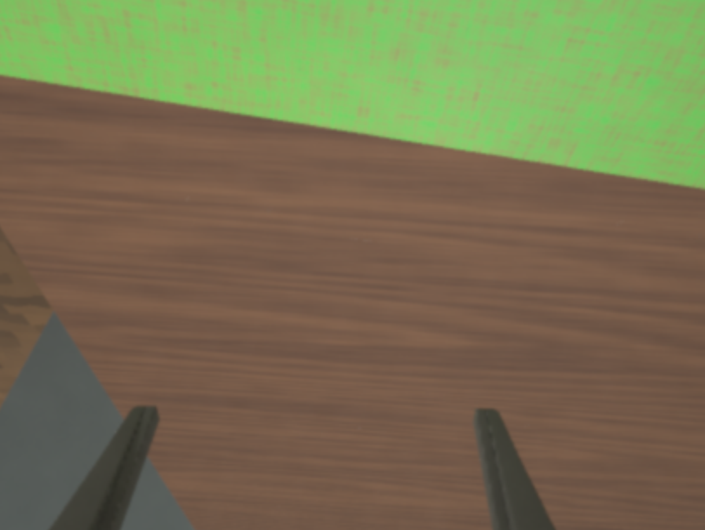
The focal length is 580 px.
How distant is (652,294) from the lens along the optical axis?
0.344 metres

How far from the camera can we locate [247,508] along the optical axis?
0.681 metres

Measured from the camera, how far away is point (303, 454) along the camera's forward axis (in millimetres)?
556

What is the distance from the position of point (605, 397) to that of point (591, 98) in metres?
0.268

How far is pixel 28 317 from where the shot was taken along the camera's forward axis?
2.063 m

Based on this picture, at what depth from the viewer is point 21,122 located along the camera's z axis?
290 mm

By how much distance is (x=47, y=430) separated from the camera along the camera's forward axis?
1405mm

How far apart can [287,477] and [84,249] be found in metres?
0.348

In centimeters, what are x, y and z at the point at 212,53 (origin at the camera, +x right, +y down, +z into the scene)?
(-6.1, -9.2, 25.2)

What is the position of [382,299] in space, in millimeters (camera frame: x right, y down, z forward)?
(20, 22, 370)

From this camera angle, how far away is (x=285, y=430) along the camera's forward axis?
1.707ft

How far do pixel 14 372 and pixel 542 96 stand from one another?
261.9 centimetres

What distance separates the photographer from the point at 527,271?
13.32 inches

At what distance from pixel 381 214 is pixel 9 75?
0.621 ft

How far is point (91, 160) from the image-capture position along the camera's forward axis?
30.5 centimetres

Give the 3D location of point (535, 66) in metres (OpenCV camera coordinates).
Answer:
(0.078, -0.084, 0.242)
